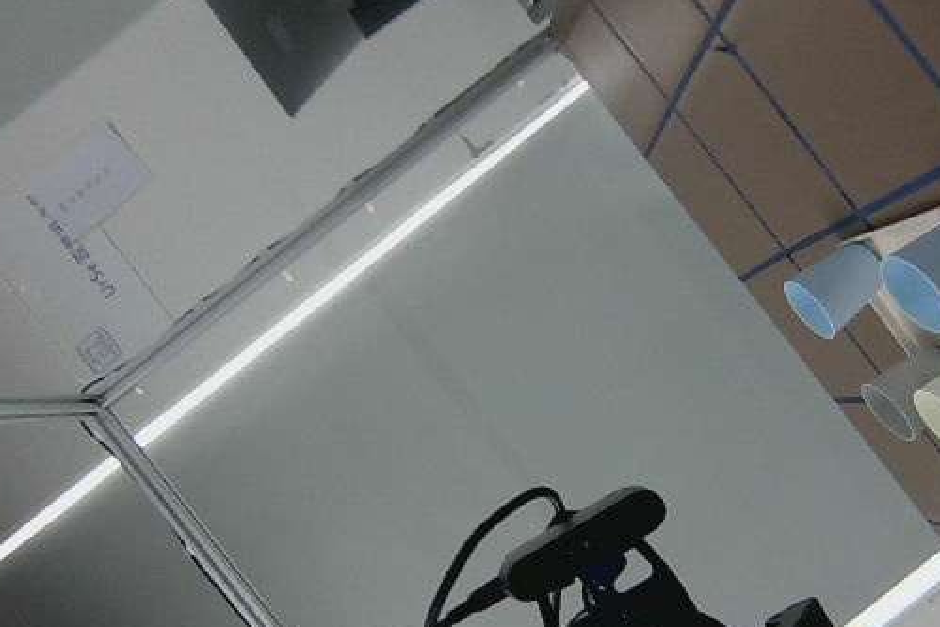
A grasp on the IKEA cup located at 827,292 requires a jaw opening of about 7 centimeters.
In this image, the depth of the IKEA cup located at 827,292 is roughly 91 centimeters.
